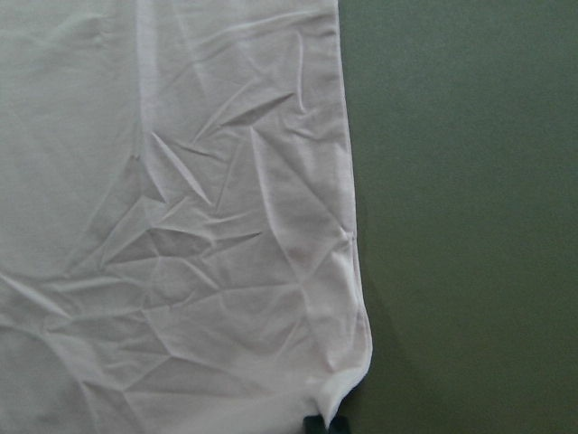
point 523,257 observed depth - 19 cm
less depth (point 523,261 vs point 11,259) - point 523,261
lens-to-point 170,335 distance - 21 cm
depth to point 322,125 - 21 cm
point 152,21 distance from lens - 24 cm
